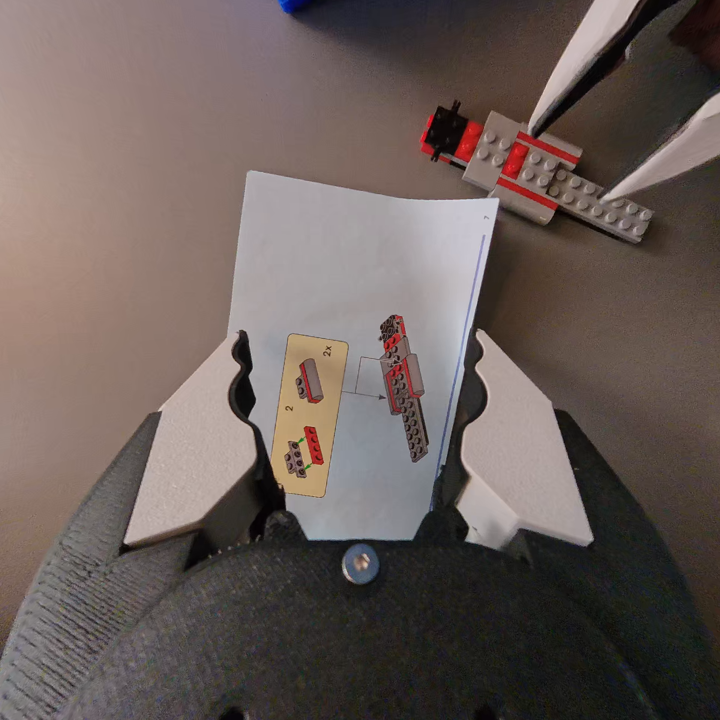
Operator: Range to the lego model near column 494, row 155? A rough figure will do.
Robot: approx. 143 mm
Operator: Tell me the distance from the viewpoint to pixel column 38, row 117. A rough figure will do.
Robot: approx. 146 mm
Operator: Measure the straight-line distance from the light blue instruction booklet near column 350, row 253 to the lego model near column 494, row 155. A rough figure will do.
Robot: approx. 81 mm
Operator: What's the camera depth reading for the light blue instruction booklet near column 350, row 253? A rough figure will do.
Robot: approx. 155 mm
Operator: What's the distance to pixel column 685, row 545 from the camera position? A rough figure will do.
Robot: approx. 175 mm
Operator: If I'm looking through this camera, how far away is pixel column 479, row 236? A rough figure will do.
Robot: approx. 155 mm
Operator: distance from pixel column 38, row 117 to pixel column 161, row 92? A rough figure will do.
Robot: approx. 61 mm
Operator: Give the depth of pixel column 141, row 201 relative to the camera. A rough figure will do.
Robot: approx. 151 mm
